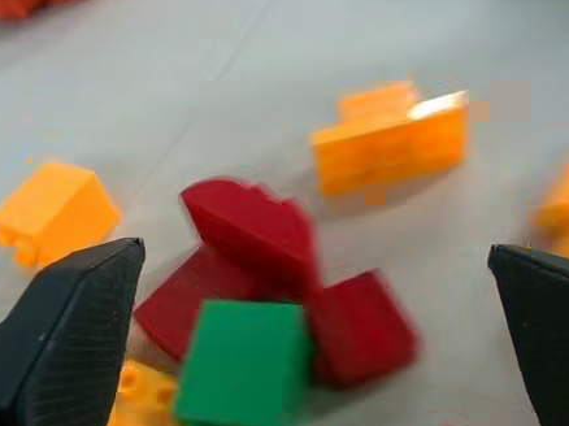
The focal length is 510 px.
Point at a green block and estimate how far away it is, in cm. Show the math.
Pixel: (244, 369)
Edge pixels: (183, 362), (309, 381)
Size in the image = √((309 - 183)² + (381 - 362)²) = 127 px
Physical size ≈ 3.8 cm
Depth = focal length × physical size / size in the image = 510 × 3.8 / 127 = 15.3 cm
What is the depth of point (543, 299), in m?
0.083
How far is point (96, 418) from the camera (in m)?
0.075
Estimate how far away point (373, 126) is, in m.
0.202
